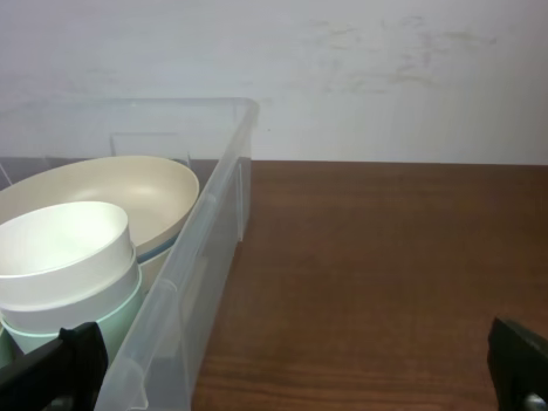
What's the camera depth reading for the spot at pixel (77, 214)? (in millimetres) Leave out the unit. -> 273
How much farther into the scene does the spot at pixel (173, 171) lie than the spot at pixel (41, 361)? (in millimetres) Leave out the unit. -> 340
What's the distance to the spot at pixel (282, 330) from the camera position? (in millimetres) Leave out the unit. -> 317
What's the distance to the spot at pixel (405, 232) from the camera position? (in millimetres) Leave out the unit. -> 434
Compute the depth of the spot at pixel (70, 127) in camera coordinates. (in millimetres) Leave out the unit. -> 467
